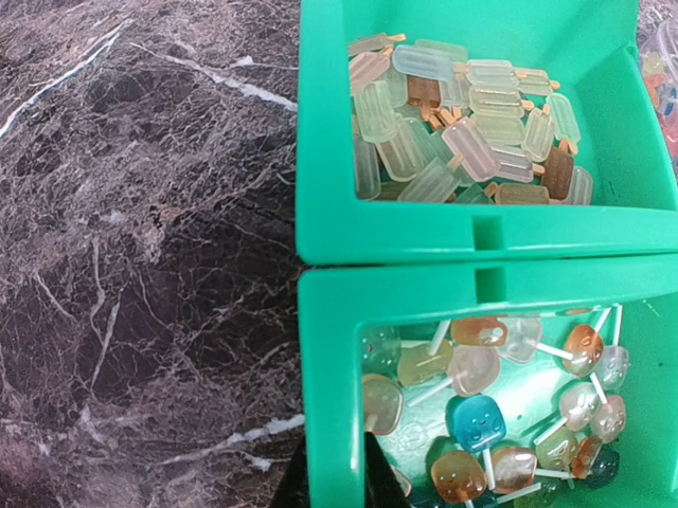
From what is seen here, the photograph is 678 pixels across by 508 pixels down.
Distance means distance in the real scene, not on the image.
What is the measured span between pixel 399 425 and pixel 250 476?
6.9 cm

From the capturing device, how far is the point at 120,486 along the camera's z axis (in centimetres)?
13.2

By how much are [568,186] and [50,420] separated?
0.934 ft

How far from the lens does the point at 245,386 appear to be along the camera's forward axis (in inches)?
5.55

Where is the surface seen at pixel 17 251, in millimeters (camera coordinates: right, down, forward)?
(-172, -2, 148)

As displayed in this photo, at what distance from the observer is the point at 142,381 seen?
14.1 cm

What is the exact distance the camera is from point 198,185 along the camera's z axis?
0.153 m

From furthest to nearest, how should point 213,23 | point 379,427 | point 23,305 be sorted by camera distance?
point 213,23, point 23,305, point 379,427

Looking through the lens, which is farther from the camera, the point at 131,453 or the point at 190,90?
the point at 190,90

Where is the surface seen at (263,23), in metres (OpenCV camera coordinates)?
(-0.036, -0.125, 0.167)

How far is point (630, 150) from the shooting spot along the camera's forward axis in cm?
13.2

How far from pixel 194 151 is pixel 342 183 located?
0.118m

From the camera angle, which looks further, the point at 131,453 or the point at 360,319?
the point at 131,453

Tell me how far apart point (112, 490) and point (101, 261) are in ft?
0.377

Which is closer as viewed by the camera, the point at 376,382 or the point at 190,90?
the point at 376,382

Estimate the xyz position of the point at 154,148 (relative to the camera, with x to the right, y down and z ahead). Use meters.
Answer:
(-0.085, -0.051, 0.156)

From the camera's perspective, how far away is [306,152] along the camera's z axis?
6.5 cm

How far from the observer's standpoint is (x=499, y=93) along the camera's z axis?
14.8cm

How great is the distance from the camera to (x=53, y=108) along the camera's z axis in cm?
16.0

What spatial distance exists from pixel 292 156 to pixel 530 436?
0.164 meters

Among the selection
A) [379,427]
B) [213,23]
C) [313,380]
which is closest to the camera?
[313,380]

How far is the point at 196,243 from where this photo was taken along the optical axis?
0.149m

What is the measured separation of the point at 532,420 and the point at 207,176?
0.181 metres
